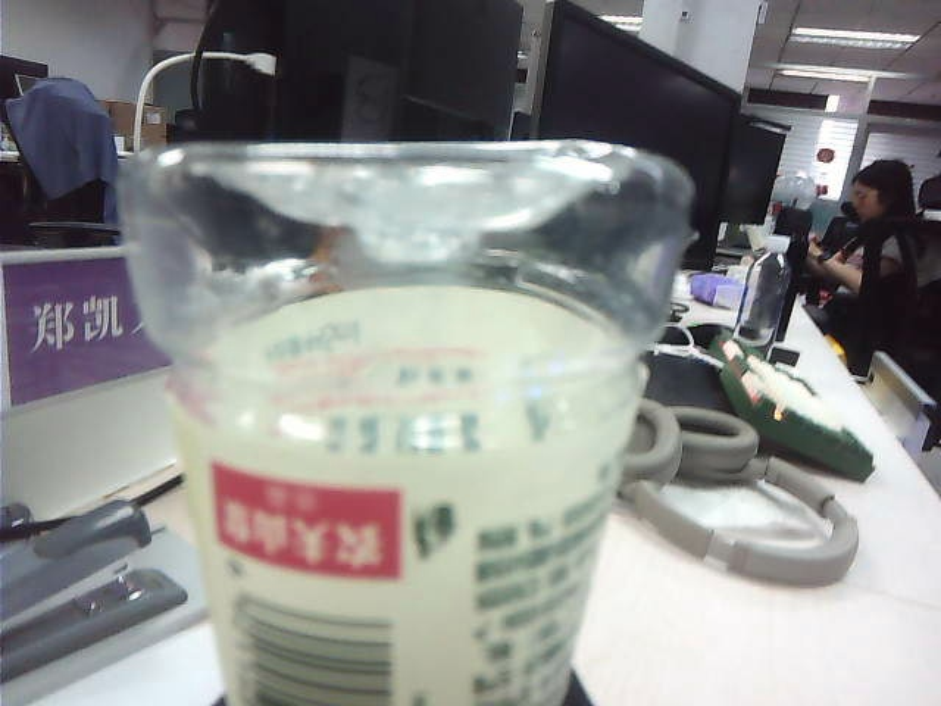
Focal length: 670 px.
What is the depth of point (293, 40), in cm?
76.4
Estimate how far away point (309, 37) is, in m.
0.770
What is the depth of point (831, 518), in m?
0.522
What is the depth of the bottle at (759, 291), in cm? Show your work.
Actual span: about 5.7 cm
Opposite edges: (746, 288), (784, 298)
Span in pixels = sqrt((784 - 746)^2 + (298 - 288)^2) = 39 px
Distance from the camera = focal length * actual span / span in pixels = 670 * 5.7 / 39 = 97.9 cm
